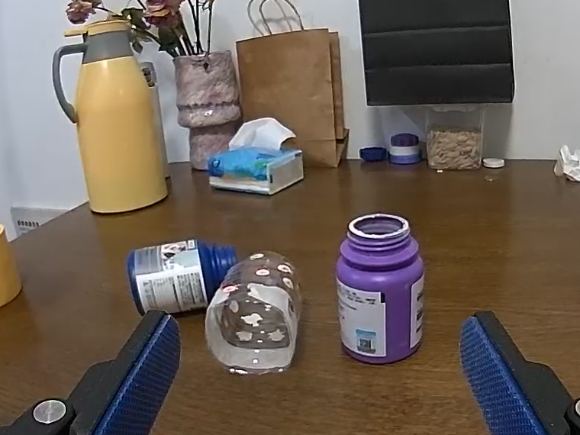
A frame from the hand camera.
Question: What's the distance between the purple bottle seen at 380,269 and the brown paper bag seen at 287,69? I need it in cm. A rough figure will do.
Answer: ~65 cm

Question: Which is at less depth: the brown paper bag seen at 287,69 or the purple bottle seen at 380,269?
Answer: The purple bottle

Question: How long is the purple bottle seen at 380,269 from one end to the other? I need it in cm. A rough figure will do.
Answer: ~11 cm

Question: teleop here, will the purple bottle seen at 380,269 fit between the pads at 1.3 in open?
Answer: No

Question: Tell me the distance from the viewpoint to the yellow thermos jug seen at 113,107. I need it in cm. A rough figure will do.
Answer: ~67 cm

